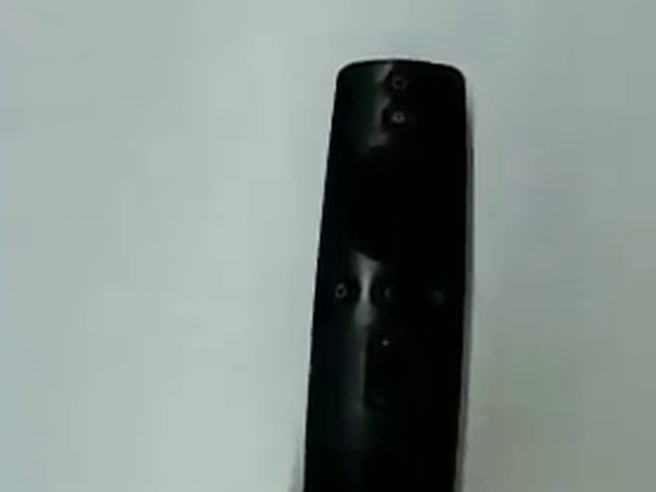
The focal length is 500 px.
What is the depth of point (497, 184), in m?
0.139
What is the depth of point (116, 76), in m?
0.147
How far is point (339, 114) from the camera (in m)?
0.133
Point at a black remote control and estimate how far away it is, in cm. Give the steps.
Location: (382, 342)
Edges: (314, 332), (466, 349)
Apparent size = sqrt((466 - 314)^2 + (349 - 332)^2) = 153 px
Actual size: about 3.7 cm
Distance from the camera = focal length * actual size / apparent size = 500 * 3.7 / 153 = 12.1 cm
